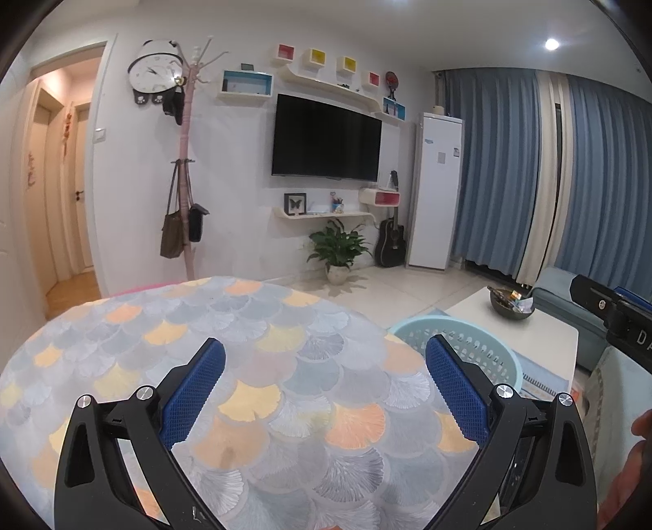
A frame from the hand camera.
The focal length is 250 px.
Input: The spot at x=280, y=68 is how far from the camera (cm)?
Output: I'd say 141.7 centimeters.
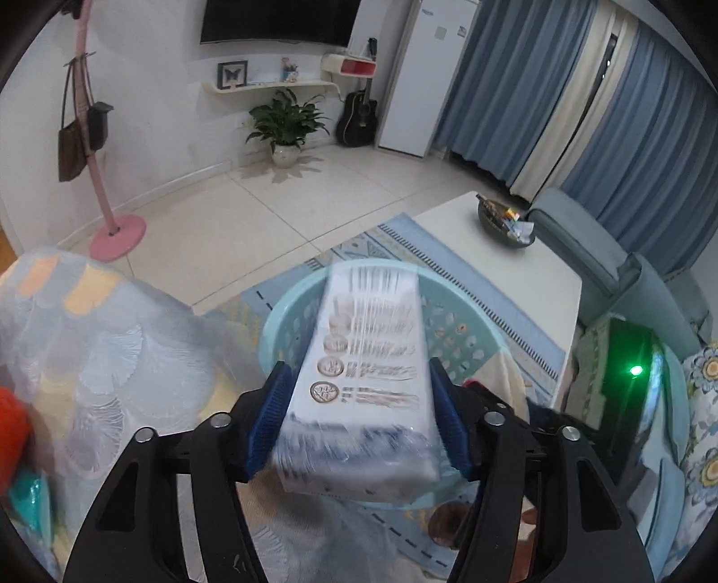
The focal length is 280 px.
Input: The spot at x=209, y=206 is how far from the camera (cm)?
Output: I'd say 129.3 centimeters.
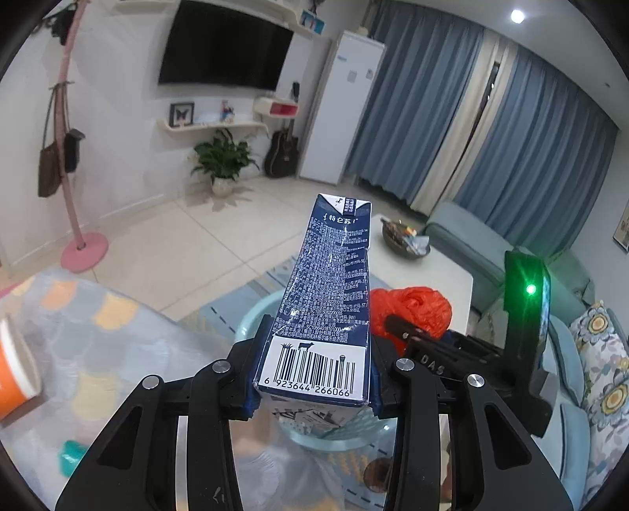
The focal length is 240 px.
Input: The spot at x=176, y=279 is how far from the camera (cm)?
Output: I'd say 109.9 centimeters.
